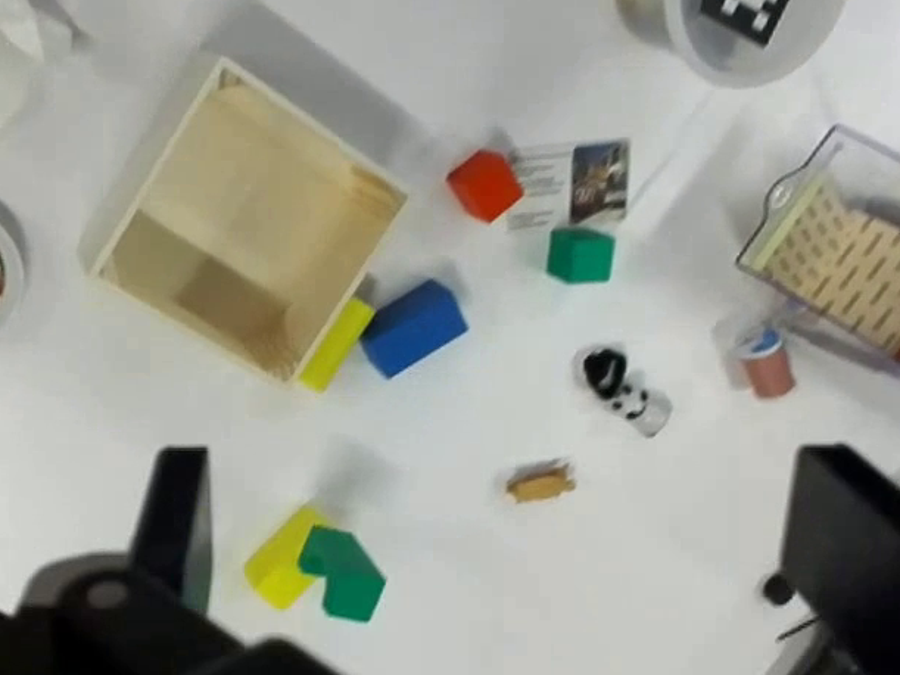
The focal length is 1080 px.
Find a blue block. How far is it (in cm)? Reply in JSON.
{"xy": [414, 329], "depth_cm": 65.1}
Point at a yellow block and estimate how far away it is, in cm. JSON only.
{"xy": [276, 568], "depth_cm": 68.0}
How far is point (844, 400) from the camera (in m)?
0.81
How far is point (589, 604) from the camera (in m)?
0.80
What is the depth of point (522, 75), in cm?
65.0
